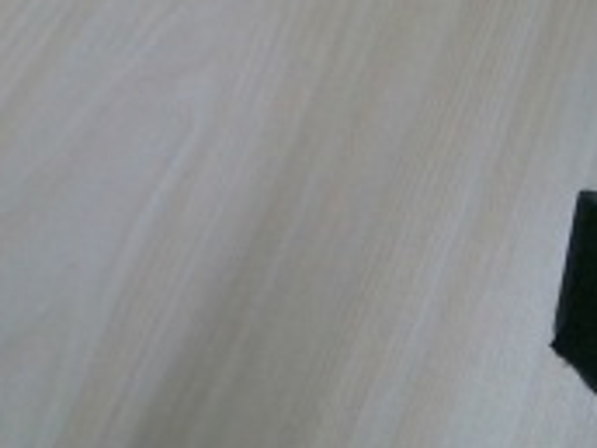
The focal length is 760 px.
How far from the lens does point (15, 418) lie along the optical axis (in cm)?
20.2

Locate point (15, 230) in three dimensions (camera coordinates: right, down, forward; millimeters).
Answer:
(-87, 2, 223)

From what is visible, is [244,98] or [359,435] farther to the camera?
[244,98]

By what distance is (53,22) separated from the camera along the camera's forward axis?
10.01 inches

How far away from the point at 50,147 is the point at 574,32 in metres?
0.187

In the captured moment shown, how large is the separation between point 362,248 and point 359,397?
0.045 metres

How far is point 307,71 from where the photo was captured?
10.11 inches

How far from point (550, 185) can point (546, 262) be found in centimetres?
2.6

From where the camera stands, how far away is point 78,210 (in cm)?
22.8

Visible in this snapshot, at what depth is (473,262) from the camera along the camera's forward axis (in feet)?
0.776

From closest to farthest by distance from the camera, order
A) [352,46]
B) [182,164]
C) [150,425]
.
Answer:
[150,425]
[182,164]
[352,46]

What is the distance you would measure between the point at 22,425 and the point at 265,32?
0.150 meters

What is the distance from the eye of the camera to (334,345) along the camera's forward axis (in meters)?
0.222

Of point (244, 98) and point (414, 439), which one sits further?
point (244, 98)

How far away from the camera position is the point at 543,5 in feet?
0.918

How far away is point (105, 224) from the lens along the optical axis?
0.227 m

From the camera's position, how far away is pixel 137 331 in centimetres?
21.6

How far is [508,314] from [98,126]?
0.456 ft

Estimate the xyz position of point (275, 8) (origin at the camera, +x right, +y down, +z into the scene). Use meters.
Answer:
(-0.009, -0.077, 0.266)

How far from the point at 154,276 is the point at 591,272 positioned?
0.151 meters

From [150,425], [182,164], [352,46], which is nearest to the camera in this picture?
[150,425]

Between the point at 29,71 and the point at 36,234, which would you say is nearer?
the point at 36,234

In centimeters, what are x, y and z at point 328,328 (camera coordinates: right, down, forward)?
(0.8, 3.0, 22.3)
